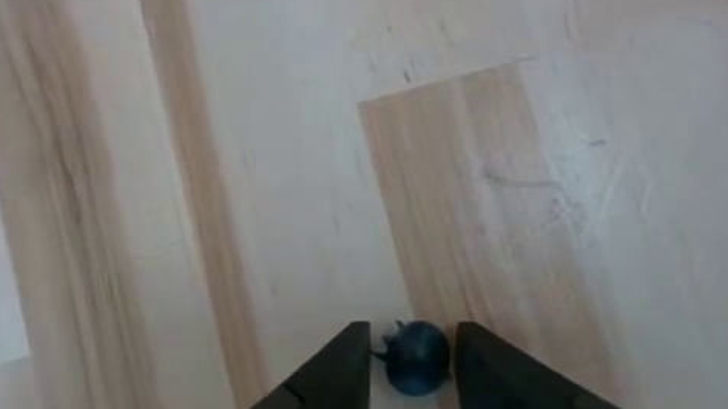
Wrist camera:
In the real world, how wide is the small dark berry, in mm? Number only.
16
